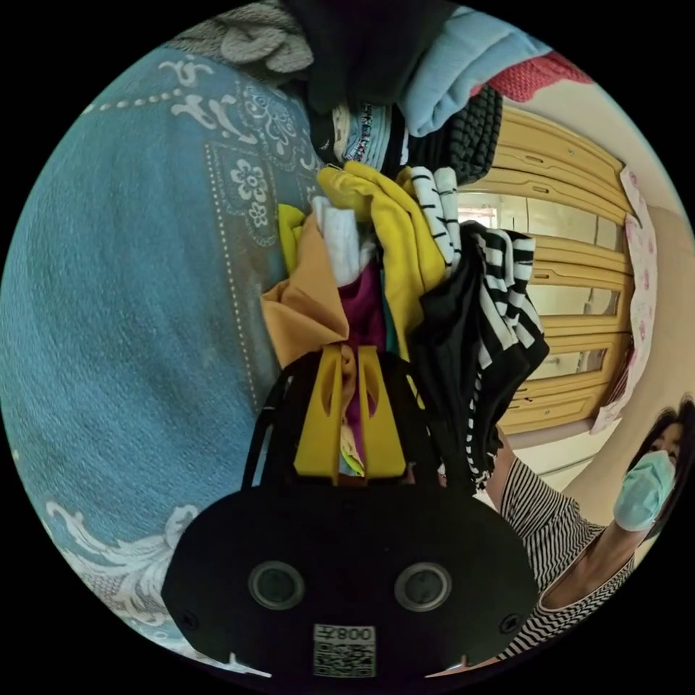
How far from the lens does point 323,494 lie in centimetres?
5.0

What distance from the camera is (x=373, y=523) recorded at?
4.3cm

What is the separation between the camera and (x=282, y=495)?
4.9 centimetres

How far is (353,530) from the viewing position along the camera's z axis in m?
0.042

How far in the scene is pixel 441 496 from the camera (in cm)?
4.8
